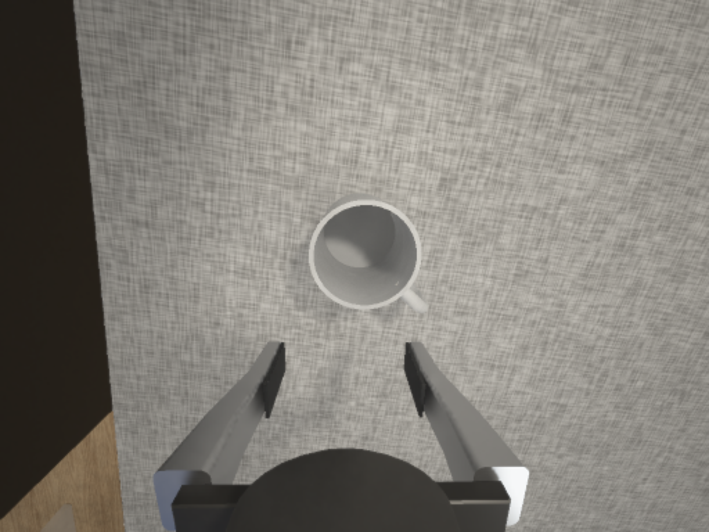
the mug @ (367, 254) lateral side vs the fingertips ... Right.
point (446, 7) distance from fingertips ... 26.1 centimetres.
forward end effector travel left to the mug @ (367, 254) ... 12.5 centimetres.
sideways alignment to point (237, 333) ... Left by 10.9 centimetres.
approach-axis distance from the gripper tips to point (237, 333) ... 13.2 centimetres.
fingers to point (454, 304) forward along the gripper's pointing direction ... 13.1 centimetres.
